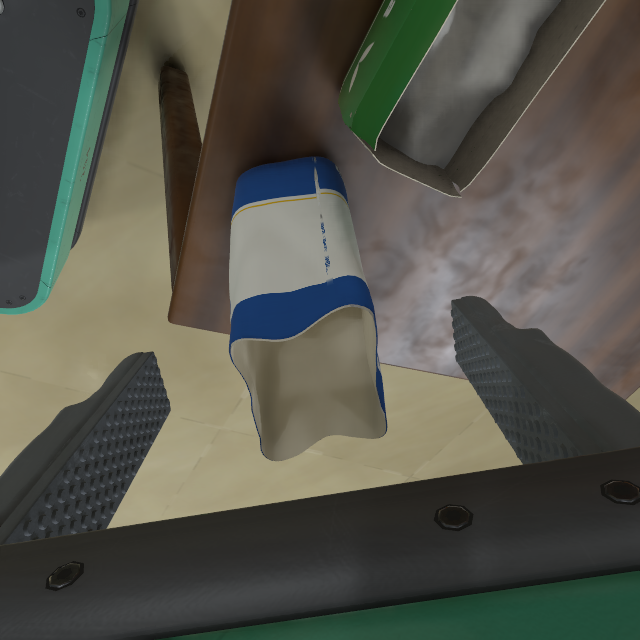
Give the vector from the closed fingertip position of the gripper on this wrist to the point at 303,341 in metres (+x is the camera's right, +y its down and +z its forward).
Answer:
(-0.005, 0.000, 0.140)

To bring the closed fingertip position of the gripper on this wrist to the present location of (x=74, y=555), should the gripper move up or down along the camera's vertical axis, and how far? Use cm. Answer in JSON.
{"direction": "down", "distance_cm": 1.9}

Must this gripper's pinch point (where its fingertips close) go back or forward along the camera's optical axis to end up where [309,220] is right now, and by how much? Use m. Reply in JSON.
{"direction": "forward", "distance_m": 0.072}

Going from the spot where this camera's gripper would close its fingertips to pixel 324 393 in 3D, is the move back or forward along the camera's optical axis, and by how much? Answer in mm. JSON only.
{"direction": "forward", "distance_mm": 106}

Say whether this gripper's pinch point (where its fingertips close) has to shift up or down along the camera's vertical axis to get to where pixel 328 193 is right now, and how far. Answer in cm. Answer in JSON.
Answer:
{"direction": "up", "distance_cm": 7.9}

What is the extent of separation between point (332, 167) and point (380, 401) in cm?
14.0

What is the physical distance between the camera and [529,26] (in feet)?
0.787

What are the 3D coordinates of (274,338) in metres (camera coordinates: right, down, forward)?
(-0.018, 0.007, 0.205)

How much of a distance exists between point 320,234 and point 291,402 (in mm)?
97

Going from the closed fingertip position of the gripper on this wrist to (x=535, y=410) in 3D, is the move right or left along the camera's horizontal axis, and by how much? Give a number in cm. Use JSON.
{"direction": "right", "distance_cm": 4.9}

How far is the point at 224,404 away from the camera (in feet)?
4.340

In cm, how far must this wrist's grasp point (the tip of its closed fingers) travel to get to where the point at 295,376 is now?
12.1

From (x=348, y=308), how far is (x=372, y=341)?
110mm

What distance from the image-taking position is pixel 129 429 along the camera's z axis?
6.02 inches

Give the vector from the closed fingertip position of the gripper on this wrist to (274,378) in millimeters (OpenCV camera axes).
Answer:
(-21, 21, 116)

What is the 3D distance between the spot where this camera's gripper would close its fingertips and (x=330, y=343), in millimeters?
135

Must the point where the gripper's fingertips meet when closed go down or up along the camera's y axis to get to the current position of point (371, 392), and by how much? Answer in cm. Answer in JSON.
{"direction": "down", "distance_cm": 2.6}

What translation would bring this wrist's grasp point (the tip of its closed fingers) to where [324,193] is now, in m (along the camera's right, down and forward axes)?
(0.007, -0.079, 0.090)

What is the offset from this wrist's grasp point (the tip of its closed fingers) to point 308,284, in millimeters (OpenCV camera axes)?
(0, -28, 39)

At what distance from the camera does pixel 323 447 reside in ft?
4.855
